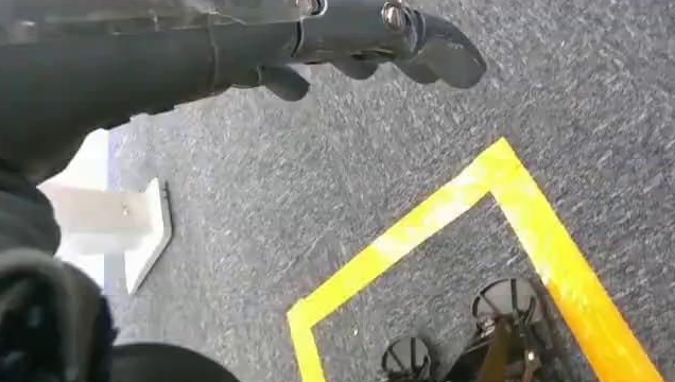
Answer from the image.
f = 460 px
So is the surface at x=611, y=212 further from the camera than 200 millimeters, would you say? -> Yes
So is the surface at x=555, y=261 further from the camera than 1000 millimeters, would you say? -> No
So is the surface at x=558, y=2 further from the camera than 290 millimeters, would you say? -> Yes
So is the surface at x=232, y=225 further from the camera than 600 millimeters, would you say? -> Yes
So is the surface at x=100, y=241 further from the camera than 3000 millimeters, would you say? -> No
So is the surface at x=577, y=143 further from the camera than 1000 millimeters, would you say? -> No
